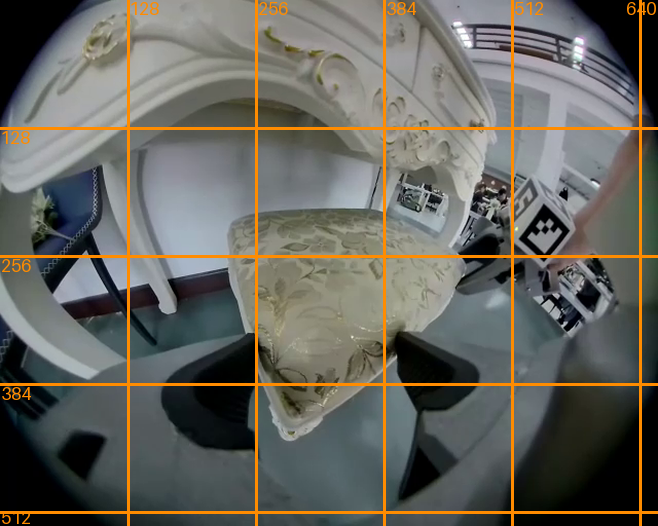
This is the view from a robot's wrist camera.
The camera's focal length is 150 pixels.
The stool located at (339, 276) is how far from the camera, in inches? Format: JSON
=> {"result_in": 4.8}
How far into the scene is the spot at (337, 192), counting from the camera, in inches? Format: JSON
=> {"result_in": 24.8}
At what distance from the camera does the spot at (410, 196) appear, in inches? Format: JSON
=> {"result_in": 197.7}
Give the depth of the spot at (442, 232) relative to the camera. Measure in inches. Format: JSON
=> {"result_in": 19.1}
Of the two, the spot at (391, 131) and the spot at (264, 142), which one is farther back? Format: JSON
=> {"result": "spot at (264, 142)"}
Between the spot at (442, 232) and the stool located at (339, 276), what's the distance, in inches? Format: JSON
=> {"result_in": 21.8}
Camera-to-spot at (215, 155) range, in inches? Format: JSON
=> {"result_in": 12.2}
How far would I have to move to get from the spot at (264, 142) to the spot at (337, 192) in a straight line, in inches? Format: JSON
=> {"result_in": 13.8}
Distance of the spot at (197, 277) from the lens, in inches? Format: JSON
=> {"result_in": 18.3}
